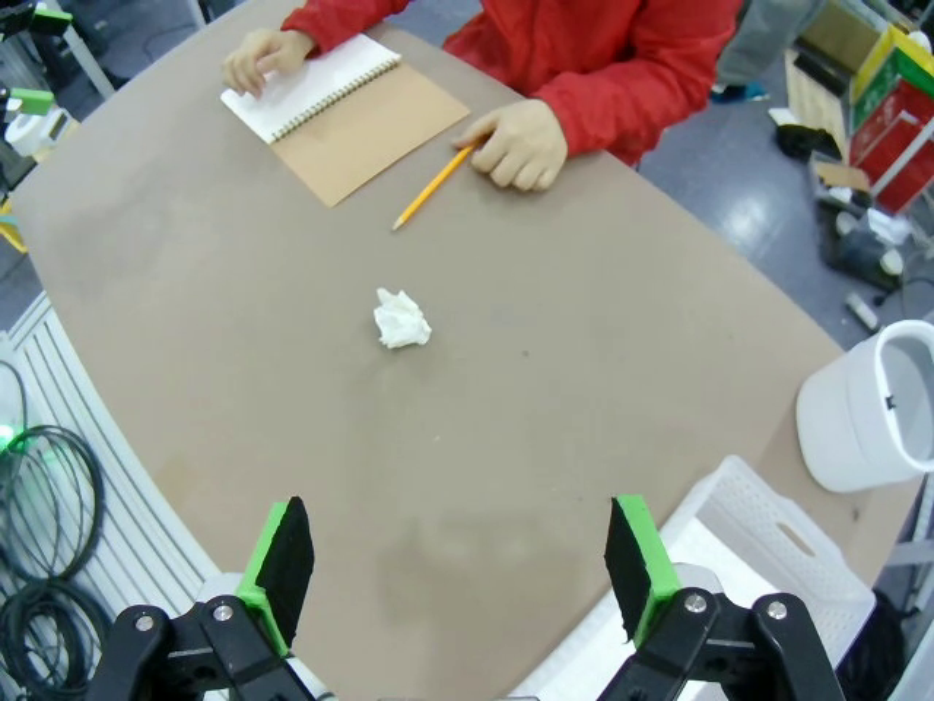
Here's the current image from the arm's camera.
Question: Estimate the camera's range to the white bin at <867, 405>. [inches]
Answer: Maybe 13.7 in.

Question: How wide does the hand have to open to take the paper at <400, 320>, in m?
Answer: Roughly 0.043 m.

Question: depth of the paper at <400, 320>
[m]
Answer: That's 0.477 m.

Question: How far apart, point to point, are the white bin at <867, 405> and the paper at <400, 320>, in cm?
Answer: 41.6 cm or so.

